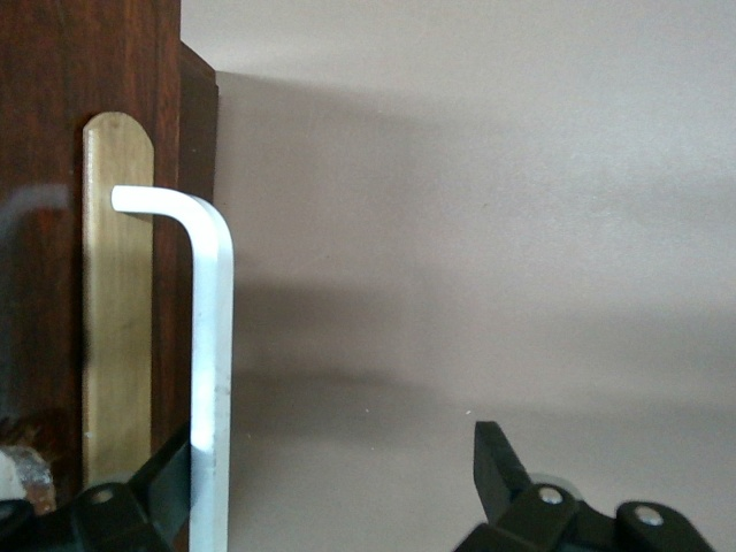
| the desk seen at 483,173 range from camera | 10.2 inches |
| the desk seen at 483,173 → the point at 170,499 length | 8.7 inches |
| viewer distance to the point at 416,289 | 10.6 inches |
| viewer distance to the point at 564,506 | 4.0 inches |
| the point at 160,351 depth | 6.3 inches |
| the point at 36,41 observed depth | 4.5 inches |
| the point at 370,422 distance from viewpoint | 10.9 inches |
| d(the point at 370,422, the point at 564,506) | 7.3 inches |
